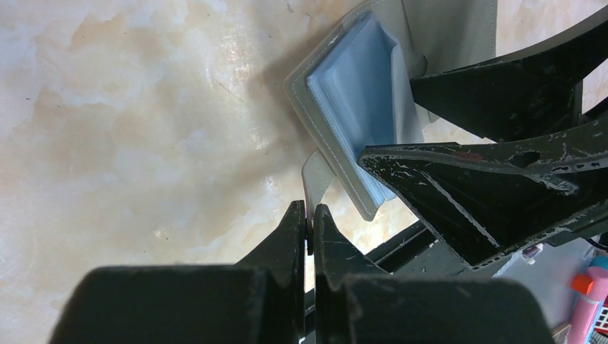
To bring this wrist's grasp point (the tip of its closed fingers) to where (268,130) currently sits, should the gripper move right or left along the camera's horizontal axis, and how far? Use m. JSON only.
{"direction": "left", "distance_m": 0.022}

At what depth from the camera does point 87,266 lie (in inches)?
5.38

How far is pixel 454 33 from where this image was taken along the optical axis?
203 millimetres

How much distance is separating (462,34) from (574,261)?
0.63 m

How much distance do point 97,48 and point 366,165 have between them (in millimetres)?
130

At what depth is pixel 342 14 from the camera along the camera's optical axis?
0.17m

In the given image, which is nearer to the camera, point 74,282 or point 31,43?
point 31,43

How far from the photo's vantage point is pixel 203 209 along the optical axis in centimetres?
15.9

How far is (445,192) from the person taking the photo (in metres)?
0.15

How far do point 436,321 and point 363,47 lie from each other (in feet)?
0.52

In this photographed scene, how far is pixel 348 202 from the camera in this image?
217mm

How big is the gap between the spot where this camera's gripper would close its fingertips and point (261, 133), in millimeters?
51

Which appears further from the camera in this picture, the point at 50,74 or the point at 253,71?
the point at 253,71

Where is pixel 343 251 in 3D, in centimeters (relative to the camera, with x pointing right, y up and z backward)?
(1.0, -2.2, -8.7)

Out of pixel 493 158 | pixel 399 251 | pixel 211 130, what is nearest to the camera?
pixel 493 158

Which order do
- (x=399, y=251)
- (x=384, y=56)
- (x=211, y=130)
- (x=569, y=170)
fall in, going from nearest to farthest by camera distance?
1. (x=569, y=170)
2. (x=211, y=130)
3. (x=384, y=56)
4. (x=399, y=251)

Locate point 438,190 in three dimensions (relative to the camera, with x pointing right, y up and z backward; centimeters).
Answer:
(6.2, -0.9, -14.8)

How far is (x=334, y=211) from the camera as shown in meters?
0.21

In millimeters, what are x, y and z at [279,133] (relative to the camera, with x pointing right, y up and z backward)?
(-16, 21, -173)

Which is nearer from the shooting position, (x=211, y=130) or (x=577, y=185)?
(x=577, y=185)

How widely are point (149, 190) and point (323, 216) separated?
83mm

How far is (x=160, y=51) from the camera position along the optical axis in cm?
13.1

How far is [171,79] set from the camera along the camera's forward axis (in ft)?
0.44

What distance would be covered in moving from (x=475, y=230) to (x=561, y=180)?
0.05 m

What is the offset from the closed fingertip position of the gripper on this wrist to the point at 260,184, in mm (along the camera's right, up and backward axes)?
(-27, 12, -25)

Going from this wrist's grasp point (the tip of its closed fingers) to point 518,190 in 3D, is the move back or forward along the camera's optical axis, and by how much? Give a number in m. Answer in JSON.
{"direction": "back", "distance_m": 0.023}
